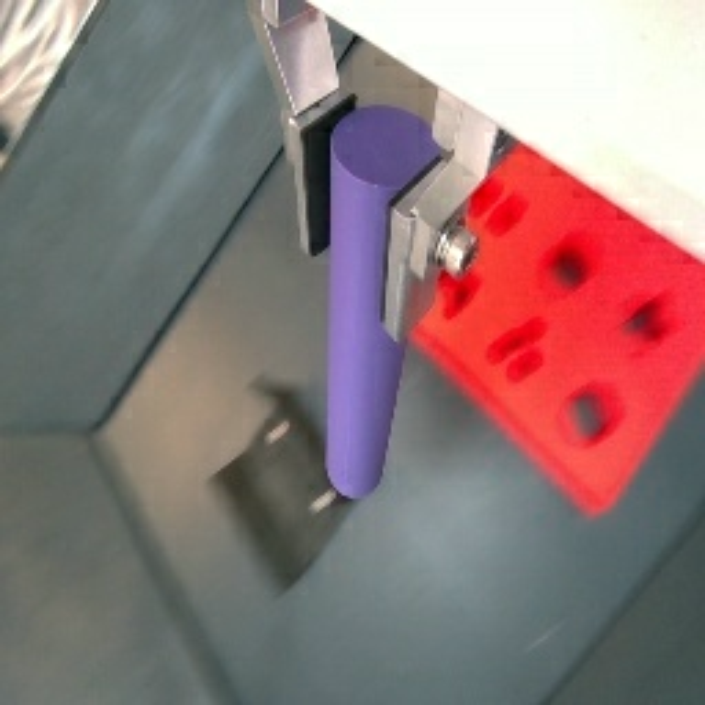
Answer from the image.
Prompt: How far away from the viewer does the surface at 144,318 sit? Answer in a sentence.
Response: Seen from the camera, the surface at 144,318 lies at a depth of 53.1 cm.

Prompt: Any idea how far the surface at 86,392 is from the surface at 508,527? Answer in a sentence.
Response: Taking depth into account, the surface at 86,392 and the surface at 508,527 are 50.4 cm apart.

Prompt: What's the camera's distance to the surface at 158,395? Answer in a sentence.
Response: The z-distance from the camera to the surface at 158,395 is 53.1 cm.

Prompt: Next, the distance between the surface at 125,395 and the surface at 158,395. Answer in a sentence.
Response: The real-world distance between the surface at 125,395 and the surface at 158,395 is approximately 5.2 cm.

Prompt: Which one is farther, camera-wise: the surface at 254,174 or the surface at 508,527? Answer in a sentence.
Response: Of the surface at 254,174 and the surface at 508,527, the more distant from the viewpoint is the surface at 254,174.

